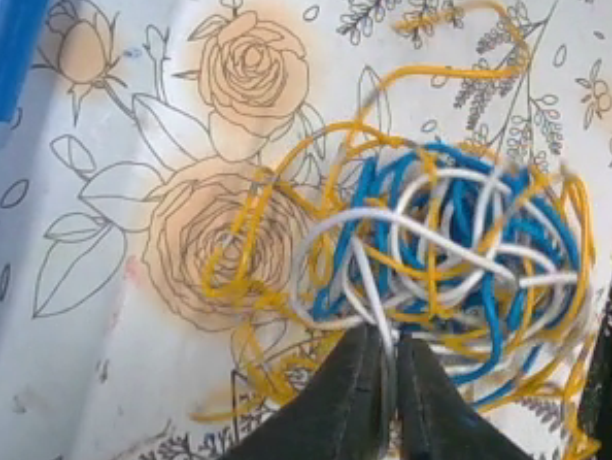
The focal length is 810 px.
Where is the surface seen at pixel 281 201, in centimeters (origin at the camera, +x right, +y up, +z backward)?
(-0.6, 0.7, -19.5)

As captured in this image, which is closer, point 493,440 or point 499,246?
point 493,440

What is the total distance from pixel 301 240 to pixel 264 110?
0.105 feet

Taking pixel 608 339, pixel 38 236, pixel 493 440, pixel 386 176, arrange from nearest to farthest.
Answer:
pixel 493 440, pixel 38 236, pixel 386 176, pixel 608 339

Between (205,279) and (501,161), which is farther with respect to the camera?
(501,161)

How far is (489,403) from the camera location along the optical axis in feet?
0.70

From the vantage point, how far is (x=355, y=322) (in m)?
0.20

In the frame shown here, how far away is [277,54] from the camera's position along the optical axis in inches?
7.65

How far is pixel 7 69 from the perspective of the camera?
140 mm

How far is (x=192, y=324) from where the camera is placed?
0.624ft

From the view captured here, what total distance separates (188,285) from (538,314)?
0.09 m

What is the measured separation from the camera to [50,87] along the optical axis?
0.18 metres

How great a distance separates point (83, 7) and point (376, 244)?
85 mm

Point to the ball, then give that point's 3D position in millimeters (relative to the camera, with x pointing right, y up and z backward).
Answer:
(444, 238), at (34, -2, -195)

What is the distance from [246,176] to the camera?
0.19 metres

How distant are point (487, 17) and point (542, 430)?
11.3 centimetres

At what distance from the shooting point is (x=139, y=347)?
187 mm

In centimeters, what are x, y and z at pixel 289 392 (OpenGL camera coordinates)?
(-0.4, -4.0, -19.7)
